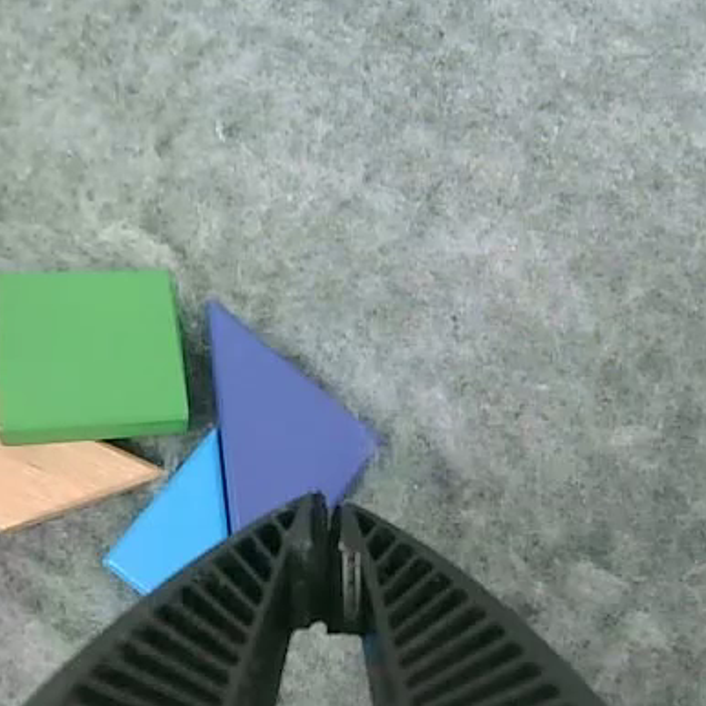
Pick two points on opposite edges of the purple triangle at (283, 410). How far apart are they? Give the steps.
Real size ≈ 2.6 cm
Edge pixels: (217, 417), (341, 404)
Size in the image = sqrt((341 - 217)^2 + (417 - 404)^2) = 125 px
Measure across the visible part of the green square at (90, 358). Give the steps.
Real size ≈ 3.5 cm
Edge pixels: (88, 271), (92, 437)
Size in the image = sqrt((92 - 88)^2 + (437 - 271)^2) = 166 px
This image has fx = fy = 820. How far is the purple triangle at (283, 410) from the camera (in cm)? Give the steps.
Depth = focal length * real size / size in the image = 820 * 2.6 / 125 = 17.1 cm
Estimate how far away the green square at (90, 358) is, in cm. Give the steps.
Depth = focal length * real size / size in the image = 820 * 3.5 / 166 = 17.3 cm
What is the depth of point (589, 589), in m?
0.182
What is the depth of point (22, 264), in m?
0.179
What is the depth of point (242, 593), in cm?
11.0
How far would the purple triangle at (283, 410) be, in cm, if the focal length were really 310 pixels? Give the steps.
Depth = focal length * real size / size in the image = 310 * 2.6 / 125 = 6.4 cm
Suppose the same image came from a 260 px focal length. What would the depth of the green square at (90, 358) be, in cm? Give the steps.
Depth = focal length * real size / size in the image = 260 * 3.5 / 166 = 5.5 cm
